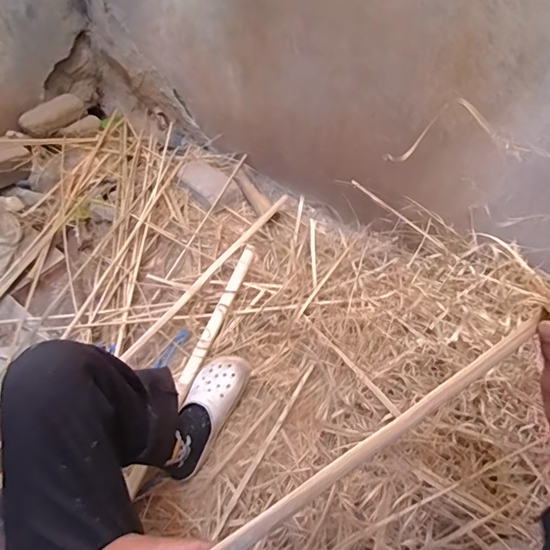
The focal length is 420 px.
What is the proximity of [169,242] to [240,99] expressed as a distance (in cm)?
45.5

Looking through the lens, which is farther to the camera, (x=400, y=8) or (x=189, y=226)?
(x=189, y=226)

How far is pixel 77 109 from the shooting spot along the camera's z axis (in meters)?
1.425

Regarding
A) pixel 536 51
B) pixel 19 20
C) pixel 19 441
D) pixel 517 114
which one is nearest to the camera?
pixel 19 441

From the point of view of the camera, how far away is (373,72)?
84.7 centimetres

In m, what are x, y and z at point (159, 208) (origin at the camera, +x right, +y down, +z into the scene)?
(-0.351, -0.202, 1.280)

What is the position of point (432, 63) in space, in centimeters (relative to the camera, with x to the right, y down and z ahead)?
(28.2, -37.8, 75.8)

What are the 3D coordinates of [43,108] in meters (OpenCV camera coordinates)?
(-0.768, -0.552, 1.406)

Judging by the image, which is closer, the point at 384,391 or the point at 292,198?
the point at 384,391

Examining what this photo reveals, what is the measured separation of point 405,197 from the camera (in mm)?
978

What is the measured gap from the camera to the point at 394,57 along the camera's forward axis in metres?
0.799

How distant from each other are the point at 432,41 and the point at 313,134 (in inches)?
15.47

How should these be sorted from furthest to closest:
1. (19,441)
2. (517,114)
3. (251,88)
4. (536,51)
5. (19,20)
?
(19,20) > (251,88) > (517,114) > (536,51) > (19,441)

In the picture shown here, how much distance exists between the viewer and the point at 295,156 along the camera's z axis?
119.8cm

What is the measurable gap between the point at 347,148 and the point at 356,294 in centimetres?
36.0

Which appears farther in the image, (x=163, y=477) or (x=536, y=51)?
(x=163, y=477)

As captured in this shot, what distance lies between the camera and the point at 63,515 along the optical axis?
1.494ft

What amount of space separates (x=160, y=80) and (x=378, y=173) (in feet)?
2.667

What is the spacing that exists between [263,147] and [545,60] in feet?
2.546

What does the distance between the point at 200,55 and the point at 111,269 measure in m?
0.638

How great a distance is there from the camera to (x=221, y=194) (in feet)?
4.145

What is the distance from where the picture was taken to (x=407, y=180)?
0.962 meters

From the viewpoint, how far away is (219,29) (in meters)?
1.057
